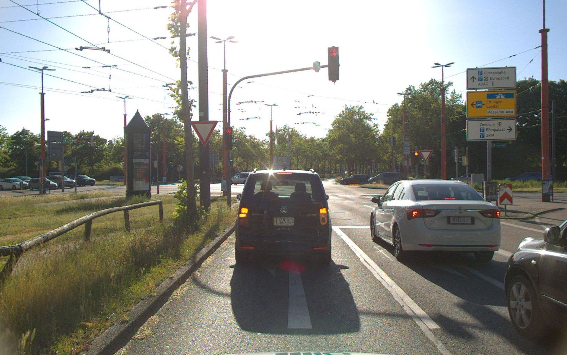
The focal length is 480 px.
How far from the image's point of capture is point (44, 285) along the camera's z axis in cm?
485

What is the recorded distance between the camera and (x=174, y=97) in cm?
1222

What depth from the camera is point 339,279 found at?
739 cm

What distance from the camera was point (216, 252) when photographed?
377 inches

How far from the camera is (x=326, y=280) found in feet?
24.3

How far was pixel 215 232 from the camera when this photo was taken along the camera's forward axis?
1144 cm

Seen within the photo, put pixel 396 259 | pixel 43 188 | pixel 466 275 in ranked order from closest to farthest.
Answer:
1. pixel 466 275
2. pixel 396 259
3. pixel 43 188

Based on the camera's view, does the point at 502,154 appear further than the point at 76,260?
Yes

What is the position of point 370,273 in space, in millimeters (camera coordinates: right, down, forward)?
(1309, 1500, 7599)

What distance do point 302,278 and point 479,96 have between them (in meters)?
18.1

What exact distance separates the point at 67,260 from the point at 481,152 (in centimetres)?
7058

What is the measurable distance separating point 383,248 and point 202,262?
4.16m

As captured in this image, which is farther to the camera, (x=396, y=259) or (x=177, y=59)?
(x=177, y=59)

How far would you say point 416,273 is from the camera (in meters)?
7.78

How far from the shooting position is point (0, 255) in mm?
5006

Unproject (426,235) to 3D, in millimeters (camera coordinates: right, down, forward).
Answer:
(2380, 991, 8172)

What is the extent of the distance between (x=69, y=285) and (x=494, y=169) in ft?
238

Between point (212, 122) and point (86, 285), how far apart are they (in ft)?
30.9

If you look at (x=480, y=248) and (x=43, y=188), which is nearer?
(x=480, y=248)

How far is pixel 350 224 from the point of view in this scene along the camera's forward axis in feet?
51.2

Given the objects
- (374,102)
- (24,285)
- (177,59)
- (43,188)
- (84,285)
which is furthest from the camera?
(43,188)

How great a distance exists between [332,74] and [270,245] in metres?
10.2

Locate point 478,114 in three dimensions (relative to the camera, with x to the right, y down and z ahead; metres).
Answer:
(8.96, -2.67, 22.40)
